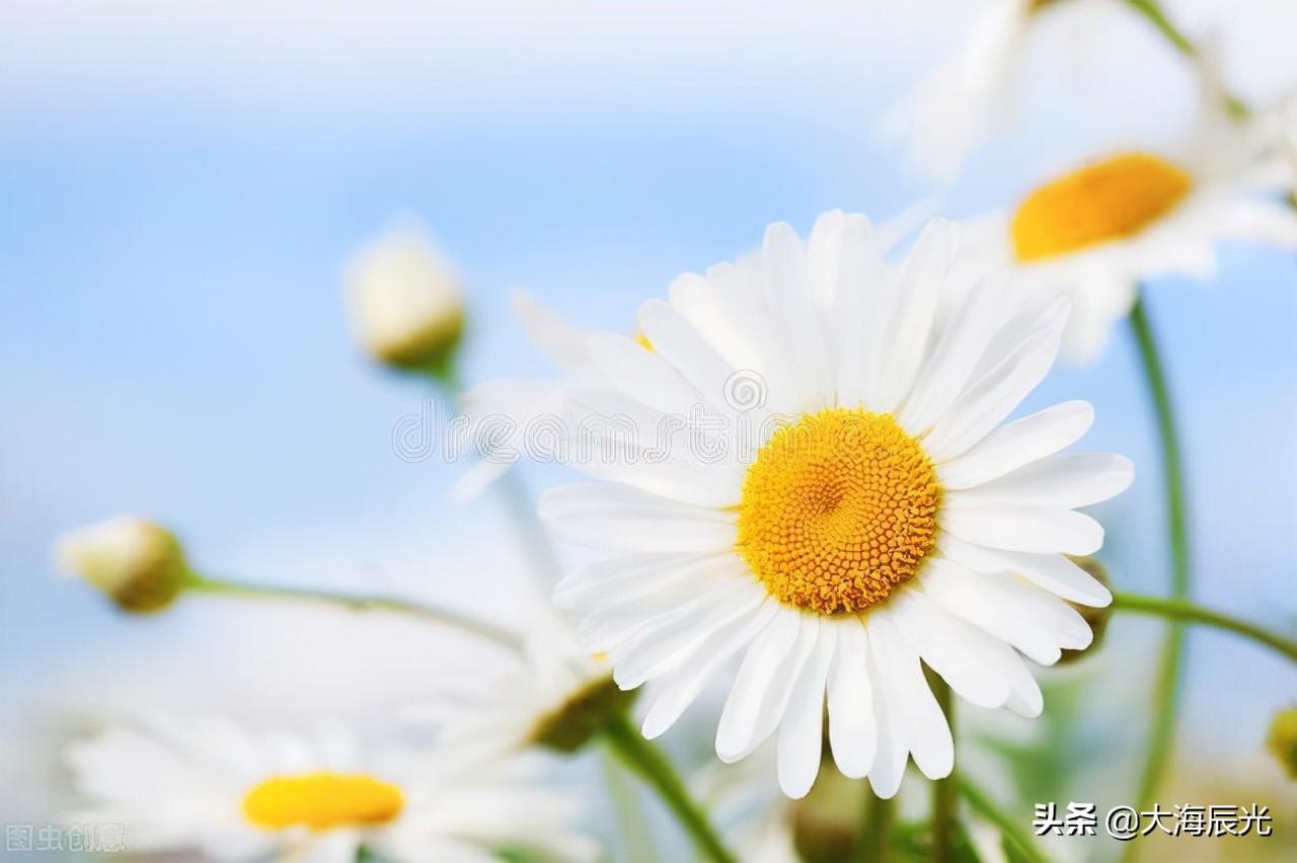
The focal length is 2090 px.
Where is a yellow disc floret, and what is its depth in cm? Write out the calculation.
Position in the image: (839, 510)
Opposite edges: (772, 595), (902, 429)
Span in the image = √((902 − 772)² + (595 − 429)²) = 211 px
Actual span ≈ 1.4 cm
Depth = focal length × actual span / span in the image = 2090 × 1.4 / 211 = 13.9 cm
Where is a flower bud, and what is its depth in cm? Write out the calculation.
Position in the image: (406, 301)
Opposite edges: (387, 233), (427, 370)
Span in the image = √((427 − 387)² + (370 − 233)²) = 143 px
Actual span ≈ 1.4 cm
Depth = focal length × actual span / span in the image = 2090 × 1.4 / 143 = 20.5 cm
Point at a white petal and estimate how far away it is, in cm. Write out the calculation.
Position in the image: (635, 520)
Opposite edges: (540, 506), (737, 533)
Span in the image = √((737 − 540)² + (533 − 506)²) = 199 px
Actual span ≈ 1.3 cm
Depth = focal length × actual span / span in the image = 2090 × 1.3 / 199 = 13.7 cm
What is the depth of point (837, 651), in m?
0.136
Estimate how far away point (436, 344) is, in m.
0.207
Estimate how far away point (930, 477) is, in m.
0.138
